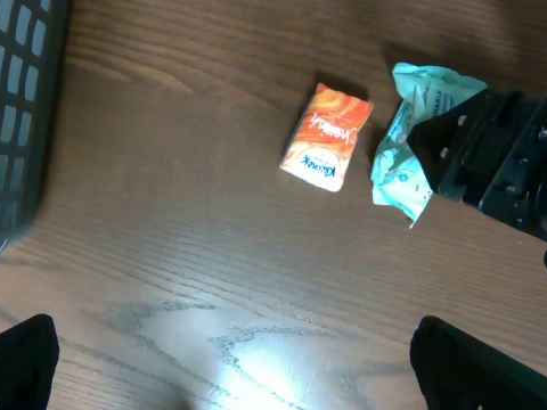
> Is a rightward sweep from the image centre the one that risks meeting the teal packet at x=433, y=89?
Yes.
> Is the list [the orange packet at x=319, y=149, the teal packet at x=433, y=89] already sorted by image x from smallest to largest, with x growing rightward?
Yes.
